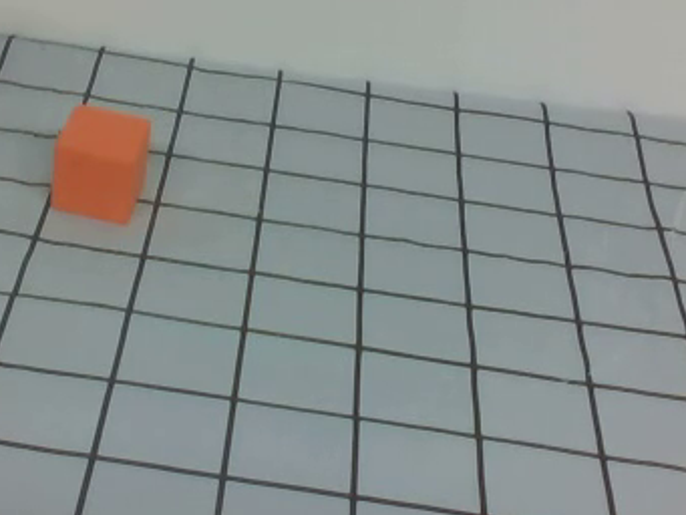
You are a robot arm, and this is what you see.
Straight-line distance, pixel (377, 451) to the orange block at pixel (99, 163): 18 centimetres.
Straight-line distance, pixel (469, 491) to pixel (41, 455): 16 centimetres.
Straight-line distance, pixel (421, 47) to pixel (143, 258): 22 centimetres.
Straight-line distance, pixel (620, 401) to pixel (7, 157): 30 centimetres.
Relative to the camera, the orange block at pixel (99, 163) sits at a depth of 54 centimetres.
